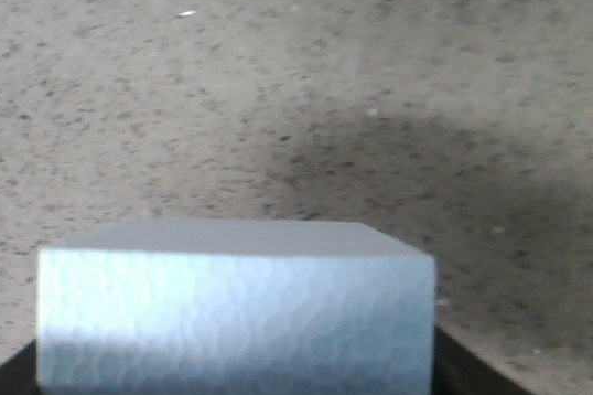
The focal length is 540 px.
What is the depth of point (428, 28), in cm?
20.7
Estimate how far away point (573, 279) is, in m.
0.20
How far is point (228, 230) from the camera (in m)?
0.11
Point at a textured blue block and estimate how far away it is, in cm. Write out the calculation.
Position in the image: (200, 340)
Endpoints: (39, 340), (431, 340)
Size in pixels = 431 - 39 = 392 px
True size: about 5.7 cm
Depth = focal length * true size / size in pixels = 540 * 5.7 / 392 = 7.9 cm
